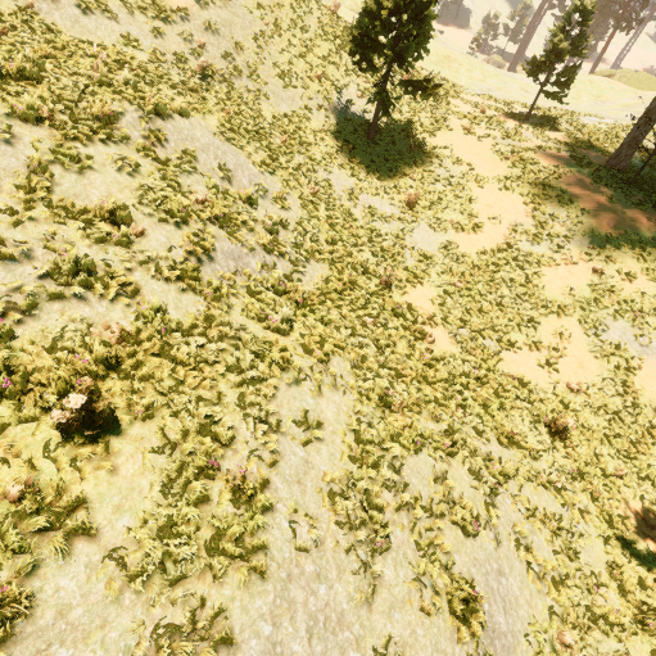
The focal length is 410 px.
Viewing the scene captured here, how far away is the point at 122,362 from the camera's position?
247 inches

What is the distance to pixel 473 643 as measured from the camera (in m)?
6.76

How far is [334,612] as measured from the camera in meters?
5.56

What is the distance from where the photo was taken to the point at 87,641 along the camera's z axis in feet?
12.9

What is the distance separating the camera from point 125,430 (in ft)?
18.0

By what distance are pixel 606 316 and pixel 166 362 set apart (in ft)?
53.7

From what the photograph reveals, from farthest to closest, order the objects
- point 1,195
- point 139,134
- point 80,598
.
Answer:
point 139,134 → point 1,195 → point 80,598

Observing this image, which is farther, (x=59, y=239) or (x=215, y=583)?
(x=59, y=239)

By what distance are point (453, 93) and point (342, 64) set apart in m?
9.88

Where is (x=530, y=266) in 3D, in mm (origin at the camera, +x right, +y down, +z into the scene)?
(8312, -2489, 17453)

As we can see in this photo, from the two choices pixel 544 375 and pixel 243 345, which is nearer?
pixel 243 345

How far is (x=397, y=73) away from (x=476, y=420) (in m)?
24.4

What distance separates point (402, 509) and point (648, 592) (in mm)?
7817

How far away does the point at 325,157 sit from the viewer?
19.8 m

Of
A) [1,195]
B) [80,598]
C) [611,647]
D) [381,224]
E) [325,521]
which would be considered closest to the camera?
[80,598]

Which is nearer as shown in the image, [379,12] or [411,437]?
[411,437]

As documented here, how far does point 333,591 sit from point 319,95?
22.8 m

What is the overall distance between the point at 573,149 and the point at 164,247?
78.3 feet

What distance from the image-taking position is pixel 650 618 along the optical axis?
32.1 feet

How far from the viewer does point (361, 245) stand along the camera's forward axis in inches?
641

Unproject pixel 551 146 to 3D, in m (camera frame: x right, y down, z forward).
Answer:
(12.14, -9.82, 23.54)

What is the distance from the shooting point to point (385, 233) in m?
17.5

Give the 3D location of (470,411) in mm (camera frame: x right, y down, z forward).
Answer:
(4030, 2401, 11770)
